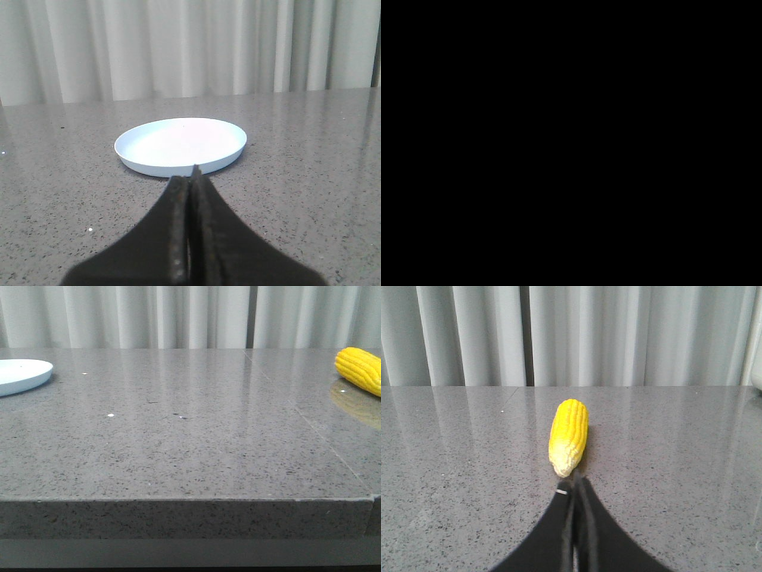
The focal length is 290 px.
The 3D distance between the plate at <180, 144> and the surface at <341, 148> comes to 22 cm.
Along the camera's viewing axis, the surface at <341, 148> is 40 cm out.
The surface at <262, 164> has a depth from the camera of 37 cm.
